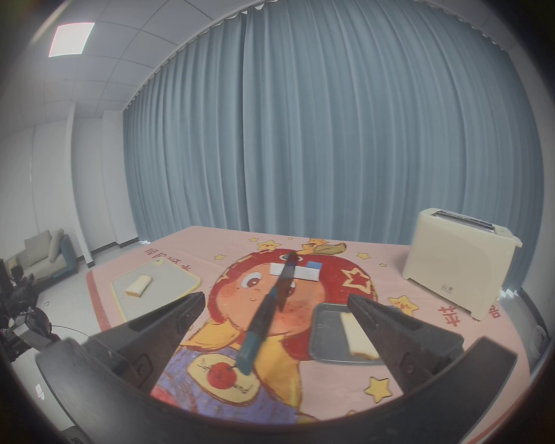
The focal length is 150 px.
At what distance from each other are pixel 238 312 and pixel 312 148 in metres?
0.98

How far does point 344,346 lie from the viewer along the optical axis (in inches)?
6.38

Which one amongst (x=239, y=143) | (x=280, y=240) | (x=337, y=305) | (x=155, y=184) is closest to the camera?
(x=337, y=305)

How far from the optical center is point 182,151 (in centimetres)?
135.5

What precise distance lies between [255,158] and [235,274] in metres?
0.94

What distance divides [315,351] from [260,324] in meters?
0.09

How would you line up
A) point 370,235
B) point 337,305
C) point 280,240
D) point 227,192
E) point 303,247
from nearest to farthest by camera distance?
point 337,305
point 303,247
point 280,240
point 370,235
point 227,192

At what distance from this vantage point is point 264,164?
108.0cm

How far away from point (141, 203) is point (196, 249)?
2667 mm

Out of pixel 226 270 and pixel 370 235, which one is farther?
pixel 370 235

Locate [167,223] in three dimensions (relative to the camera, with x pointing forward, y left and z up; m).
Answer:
(1.821, 1.538, -0.022)

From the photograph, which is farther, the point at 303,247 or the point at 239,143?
the point at 239,143

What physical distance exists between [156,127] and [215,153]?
1265 mm

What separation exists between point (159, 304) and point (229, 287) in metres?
0.16

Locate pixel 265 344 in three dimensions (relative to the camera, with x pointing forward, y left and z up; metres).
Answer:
(0.184, 0.018, -0.182)

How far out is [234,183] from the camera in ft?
3.88

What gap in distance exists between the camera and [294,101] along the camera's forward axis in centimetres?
84.7

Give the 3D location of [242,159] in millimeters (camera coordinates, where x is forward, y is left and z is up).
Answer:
(1120, 272, 495)

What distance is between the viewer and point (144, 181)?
6.065 ft

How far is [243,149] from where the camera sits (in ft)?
3.59

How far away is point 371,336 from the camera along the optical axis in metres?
0.06

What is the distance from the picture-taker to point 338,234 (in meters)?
1.01

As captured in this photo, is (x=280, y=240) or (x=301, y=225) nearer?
(x=280, y=240)
